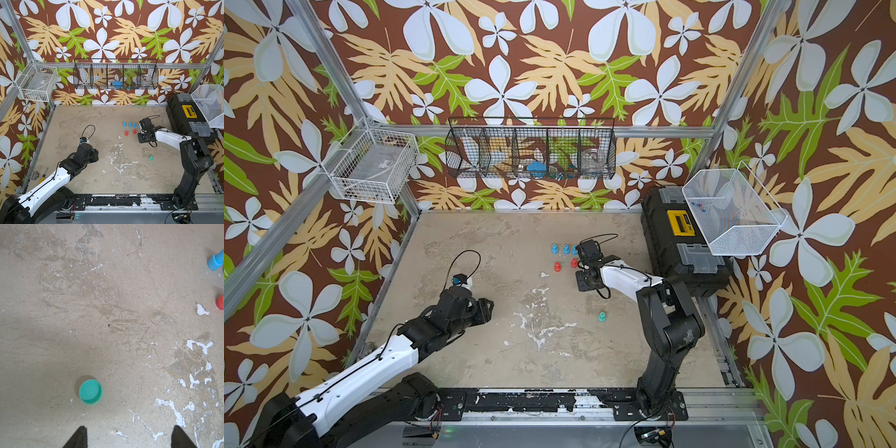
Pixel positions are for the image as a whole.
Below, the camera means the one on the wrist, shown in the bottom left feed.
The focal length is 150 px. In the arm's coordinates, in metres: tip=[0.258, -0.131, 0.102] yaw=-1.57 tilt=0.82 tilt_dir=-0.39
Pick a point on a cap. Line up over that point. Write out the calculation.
Cap: pixel (91, 391)
Going straight down, the gripper lands at: (102, 416)
Error right in the image: about -0.015 m
Error up in the image: about 0.026 m
Image right, in the arm's axes = (cos(yaw), sin(yaw)) = (cos(-1.57), sin(-1.57)) = (0.001, -1.000)
Image up, in the arm's axes = (-sin(yaw), cos(yaw)) = (1.000, 0.001)
Move = error right * image right + error up * image up = -0.015 * (0.001, -1.000) + 0.026 * (1.000, 0.001) = (0.026, 0.015) m
Target = tip + move = (0.258, -0.131) + (0.026, 0.015) = (0.284, -0.116) m
Length of the move = sqrt(0.026^2 + 0.015^2) = 0.030 m
Lined up before the move (within 0.02 m)? 0.030 >= 0.02, so no
